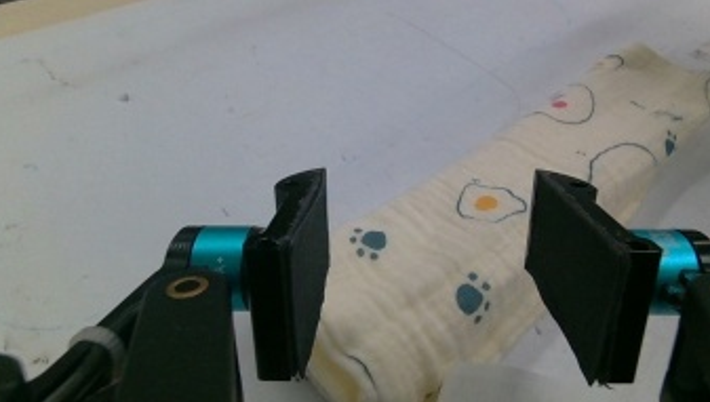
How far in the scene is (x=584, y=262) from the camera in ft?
0.250

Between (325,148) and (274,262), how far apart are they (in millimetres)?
177

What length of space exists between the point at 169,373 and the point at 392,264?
11.8 cm

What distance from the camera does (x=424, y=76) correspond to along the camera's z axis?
292mm

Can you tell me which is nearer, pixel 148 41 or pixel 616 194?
pixel 616 194

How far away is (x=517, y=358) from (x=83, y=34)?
31.2 cm

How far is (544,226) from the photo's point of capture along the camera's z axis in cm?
9.0

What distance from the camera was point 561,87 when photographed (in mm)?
296

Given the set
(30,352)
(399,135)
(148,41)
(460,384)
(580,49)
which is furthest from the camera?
(580,49)

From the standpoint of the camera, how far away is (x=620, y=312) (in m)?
0.068

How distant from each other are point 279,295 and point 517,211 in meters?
0.136

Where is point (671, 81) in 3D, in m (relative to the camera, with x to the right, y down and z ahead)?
(0.195, -0.074, 0.265)

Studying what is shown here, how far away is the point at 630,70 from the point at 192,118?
0.268 metres

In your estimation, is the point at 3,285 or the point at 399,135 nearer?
the point at 3,285

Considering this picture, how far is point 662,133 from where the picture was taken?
22.8cm

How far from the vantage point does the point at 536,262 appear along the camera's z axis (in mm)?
95

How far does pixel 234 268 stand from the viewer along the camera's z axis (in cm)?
7.8

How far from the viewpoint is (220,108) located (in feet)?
0.853

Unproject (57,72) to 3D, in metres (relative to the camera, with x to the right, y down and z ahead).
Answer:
(-0.171, -0.074, 0.271)

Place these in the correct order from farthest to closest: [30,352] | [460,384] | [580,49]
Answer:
[580,49] → [30,352] → [460,384]

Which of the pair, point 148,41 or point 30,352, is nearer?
point 30,352

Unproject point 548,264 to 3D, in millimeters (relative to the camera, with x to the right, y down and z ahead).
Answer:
(39, 13, 89)

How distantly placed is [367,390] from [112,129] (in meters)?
0.193
